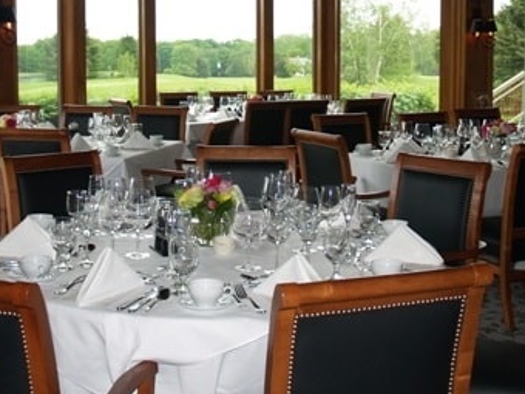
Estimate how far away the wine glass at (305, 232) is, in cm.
315.6
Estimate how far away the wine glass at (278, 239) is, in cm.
310.8
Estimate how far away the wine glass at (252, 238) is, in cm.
311.1
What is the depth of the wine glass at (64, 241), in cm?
299.6
